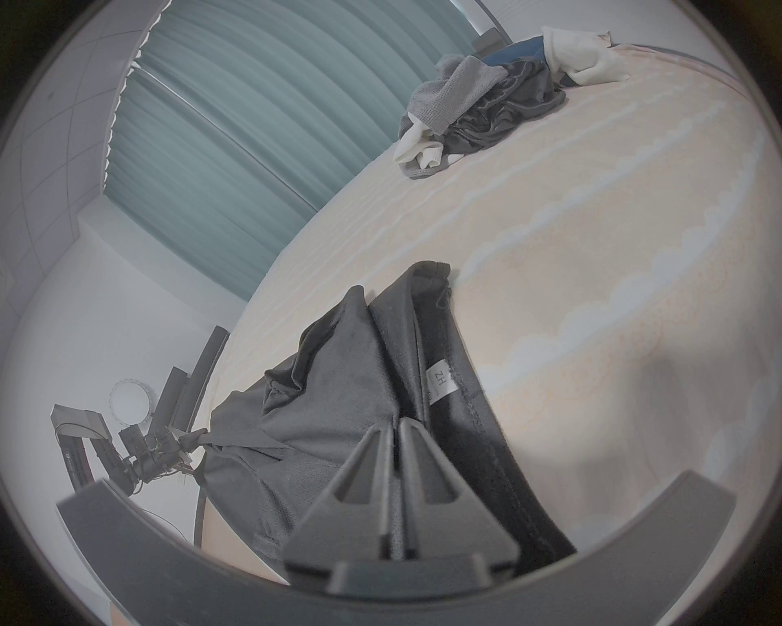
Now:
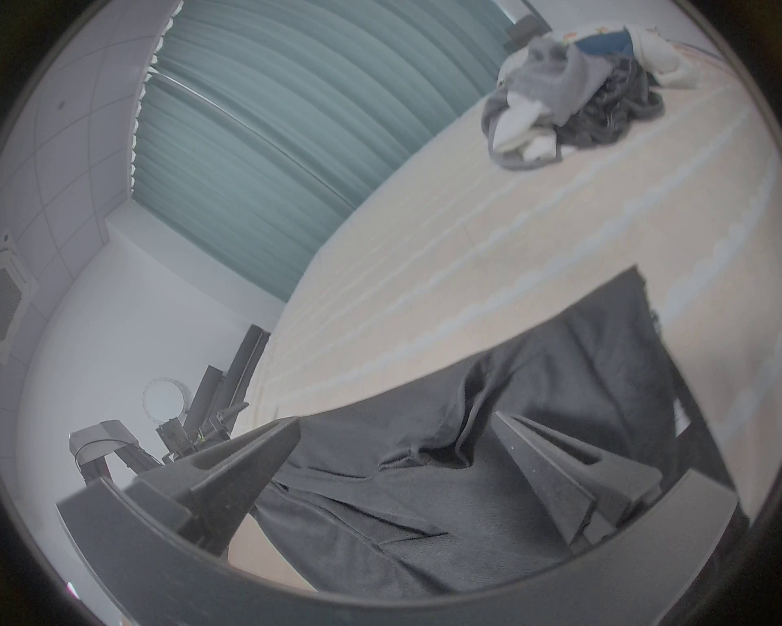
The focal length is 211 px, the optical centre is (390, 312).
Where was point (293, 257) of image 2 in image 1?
[258, 258]
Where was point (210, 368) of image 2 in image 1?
[175, 370]
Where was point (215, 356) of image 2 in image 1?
[180, 358]
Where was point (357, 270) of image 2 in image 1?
[298, 269]
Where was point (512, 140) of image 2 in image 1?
[405, 154]
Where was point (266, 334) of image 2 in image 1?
[228, 334]
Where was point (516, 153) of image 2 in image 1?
[415, 164]
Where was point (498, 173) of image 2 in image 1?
[405, 181]
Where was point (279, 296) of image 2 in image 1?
[243, 297]
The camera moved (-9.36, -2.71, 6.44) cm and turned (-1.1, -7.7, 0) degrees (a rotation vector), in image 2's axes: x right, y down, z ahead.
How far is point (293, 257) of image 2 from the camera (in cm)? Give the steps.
Same point in image 1: (258, 258)
Lens distortion: too large to triangulate
Estimated depth ≈ 197.1 cm
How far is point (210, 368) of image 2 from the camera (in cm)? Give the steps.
Same point in image 1: (175, 370)
Lens distortion: too large to triangulate
Estimated depth ≈ 169.7 cm
